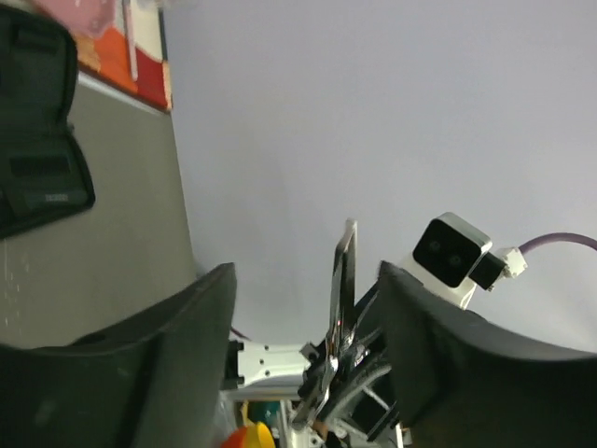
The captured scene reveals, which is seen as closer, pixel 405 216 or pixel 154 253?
pixel 154 253

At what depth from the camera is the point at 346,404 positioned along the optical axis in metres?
0.206

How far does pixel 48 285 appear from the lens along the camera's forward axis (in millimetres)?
396

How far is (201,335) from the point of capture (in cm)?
9.2

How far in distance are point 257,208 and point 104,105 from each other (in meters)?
0.363

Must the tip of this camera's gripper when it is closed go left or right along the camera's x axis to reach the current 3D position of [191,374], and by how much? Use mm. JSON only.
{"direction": "left", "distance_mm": 27}

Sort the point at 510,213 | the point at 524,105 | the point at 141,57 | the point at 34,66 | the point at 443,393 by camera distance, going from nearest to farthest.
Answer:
1. the point at 443,393
2. the point at 34,66
3. the point at 141,57
4. the point at 524,105
5. the point at 510,213

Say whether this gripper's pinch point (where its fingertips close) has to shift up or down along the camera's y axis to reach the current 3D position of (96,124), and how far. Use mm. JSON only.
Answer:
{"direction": "up", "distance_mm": 156}

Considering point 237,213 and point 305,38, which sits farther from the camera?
point 237,213

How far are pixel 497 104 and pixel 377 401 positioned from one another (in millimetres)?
667

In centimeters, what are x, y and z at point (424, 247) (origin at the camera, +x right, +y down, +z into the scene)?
(9.3, 1.8, 27.7)

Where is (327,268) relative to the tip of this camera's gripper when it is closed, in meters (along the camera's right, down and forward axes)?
(0.053, 0.077, 0.658)

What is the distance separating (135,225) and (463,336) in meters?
0.577

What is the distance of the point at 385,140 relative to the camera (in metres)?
0.736

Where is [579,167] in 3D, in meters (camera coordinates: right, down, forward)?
(0.531, -0.110, 0.692)

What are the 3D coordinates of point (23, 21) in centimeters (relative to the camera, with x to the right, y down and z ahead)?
(-26.4, -19.1, 34.1)

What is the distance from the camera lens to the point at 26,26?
34.5 cm

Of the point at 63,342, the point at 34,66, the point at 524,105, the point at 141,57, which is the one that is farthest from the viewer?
the point at 524,105

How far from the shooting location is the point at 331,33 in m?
0.714

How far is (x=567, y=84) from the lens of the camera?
2.191 feet

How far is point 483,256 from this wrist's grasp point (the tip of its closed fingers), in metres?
0.166

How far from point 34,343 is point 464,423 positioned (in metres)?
0.444

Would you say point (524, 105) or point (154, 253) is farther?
point (524, 105)

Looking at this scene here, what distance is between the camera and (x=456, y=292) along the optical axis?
267 millimetres

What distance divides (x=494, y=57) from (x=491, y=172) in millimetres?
215

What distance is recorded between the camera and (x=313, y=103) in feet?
2.429

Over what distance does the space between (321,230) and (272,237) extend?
0.357 ft
